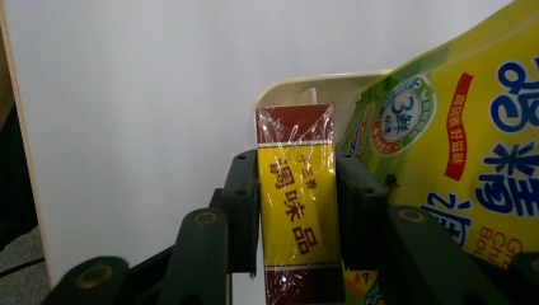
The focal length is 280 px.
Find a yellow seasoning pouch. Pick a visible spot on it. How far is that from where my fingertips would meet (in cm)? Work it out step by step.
Where the fingertips would meet: pixel (290, 168), depth ~ 11.2 cm
Yellow seasoning pouch: pixel (294, 127), depth ~ 9.0 cm
Forward = object depth - fingertip depth = 9.0 - 11.2 = -2.2 cm
Right of the fingertips ~ -0.1 cm
Down from the fingertips ~ -1.5 cm
Straight-line distance = sqrt(forward**2 + right**2 + down**2) = sqrt((-2.2)**2 + (-0.1)**2 + (-1.5)**2) = 2.7 cm
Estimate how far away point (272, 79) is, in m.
0.216
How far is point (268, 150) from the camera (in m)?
0.089
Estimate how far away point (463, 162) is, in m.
0.097
